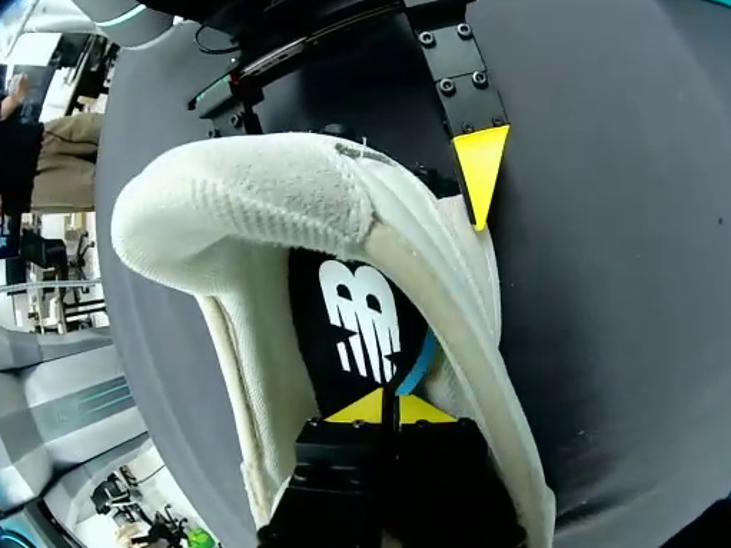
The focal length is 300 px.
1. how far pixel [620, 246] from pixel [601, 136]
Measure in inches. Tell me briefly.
Measured in 3D, the distance from pixel [620, 246] to pixel [601, 136] is 2.1 in.
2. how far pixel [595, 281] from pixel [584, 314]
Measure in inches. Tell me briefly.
Measured in 3D, the distance from pixel [595, 281] to pixel [584, 314] is 0.6 in.
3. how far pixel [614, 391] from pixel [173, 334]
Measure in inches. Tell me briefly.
Measured in 3D, the distance from pixel [614, 391] to pixel [173, 334] is 12.6 in.
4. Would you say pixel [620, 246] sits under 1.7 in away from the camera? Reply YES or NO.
NO
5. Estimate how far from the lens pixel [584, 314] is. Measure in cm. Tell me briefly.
Pixel [584, 314] has a depth from the camera of 10.9 cm.
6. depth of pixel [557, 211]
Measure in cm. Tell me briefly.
From the viewpoint of this photo, pixel [557, 211] is 11.1 cm away.
